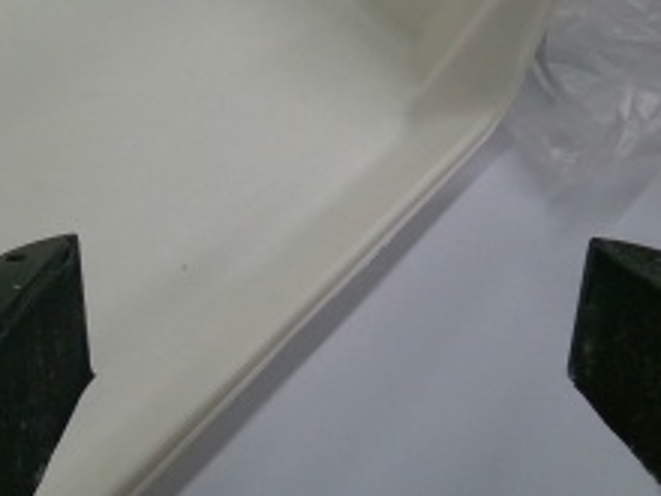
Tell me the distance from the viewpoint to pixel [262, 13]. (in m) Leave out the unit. 0.24
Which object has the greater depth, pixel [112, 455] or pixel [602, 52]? pixel [602, 52]
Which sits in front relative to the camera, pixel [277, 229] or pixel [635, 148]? pixel [277, 229]
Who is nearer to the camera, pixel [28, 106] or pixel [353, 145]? pixel [28, 106]
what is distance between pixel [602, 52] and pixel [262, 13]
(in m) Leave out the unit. 0.12
